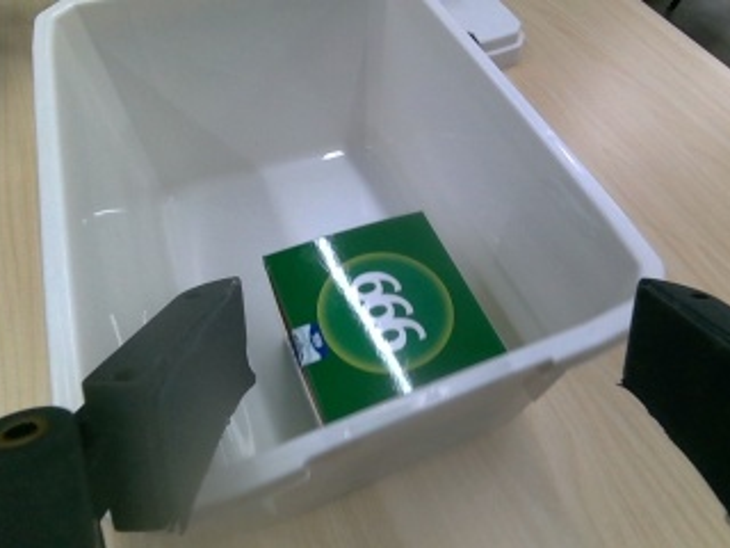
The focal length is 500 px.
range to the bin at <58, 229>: 15.9 cm
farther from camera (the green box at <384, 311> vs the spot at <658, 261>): the green box at <384, 311>
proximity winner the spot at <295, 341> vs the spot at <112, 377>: the spot at <112, 377>
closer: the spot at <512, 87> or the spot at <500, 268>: the spot at <512, 87>
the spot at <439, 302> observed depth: 19.7 cm
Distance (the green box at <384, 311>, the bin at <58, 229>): 11.3 cm
